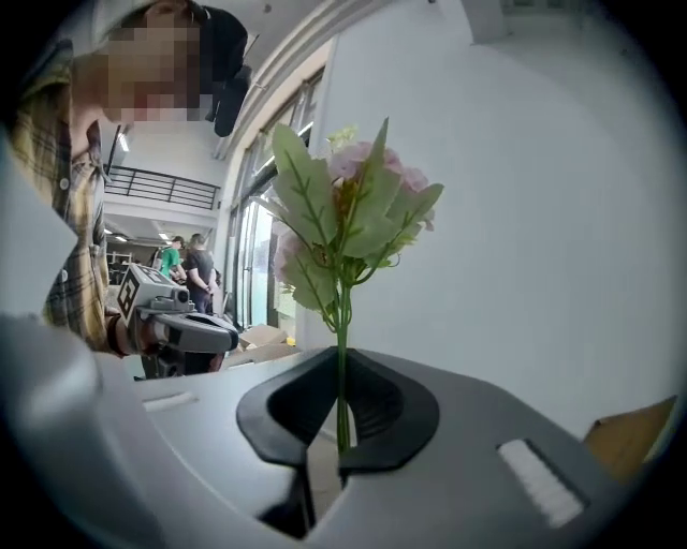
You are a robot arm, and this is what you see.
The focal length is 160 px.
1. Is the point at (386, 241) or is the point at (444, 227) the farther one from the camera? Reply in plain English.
That would be the point at (444, 227).
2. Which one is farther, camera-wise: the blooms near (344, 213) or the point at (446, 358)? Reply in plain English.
The point at (446, 358) is more distant.
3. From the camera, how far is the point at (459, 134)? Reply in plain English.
Approximately 16.5 inches.
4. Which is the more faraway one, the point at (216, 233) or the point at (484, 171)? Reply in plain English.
Looks like the point at (216, 233).
